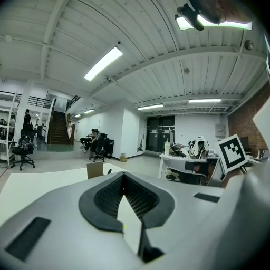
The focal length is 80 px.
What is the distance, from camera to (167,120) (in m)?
4.867

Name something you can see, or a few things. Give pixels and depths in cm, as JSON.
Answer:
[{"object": "holder", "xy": [94, 169], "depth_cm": 29.1}]

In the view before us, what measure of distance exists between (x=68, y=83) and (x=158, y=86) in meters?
3.276

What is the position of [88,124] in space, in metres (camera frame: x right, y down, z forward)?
(-3.168, -0.710, 4.815)

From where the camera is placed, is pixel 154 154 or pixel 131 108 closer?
pixel 131 108

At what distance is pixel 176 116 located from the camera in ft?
15.266

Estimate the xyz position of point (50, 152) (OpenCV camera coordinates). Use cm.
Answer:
(-286.7, 63.8, 176.8)

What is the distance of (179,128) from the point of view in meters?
4.539

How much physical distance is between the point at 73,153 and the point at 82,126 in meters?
3.283

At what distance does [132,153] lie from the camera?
13.572ft

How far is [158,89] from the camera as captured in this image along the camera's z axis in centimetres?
263.3

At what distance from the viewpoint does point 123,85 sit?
2.531 m

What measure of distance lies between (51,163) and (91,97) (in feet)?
9.638

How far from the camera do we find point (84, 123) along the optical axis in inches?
197.73

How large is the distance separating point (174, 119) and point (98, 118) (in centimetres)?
458.6

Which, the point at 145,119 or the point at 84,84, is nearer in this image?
the point at 84,84

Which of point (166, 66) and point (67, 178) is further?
point (166, 66)

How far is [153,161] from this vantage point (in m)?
3.967
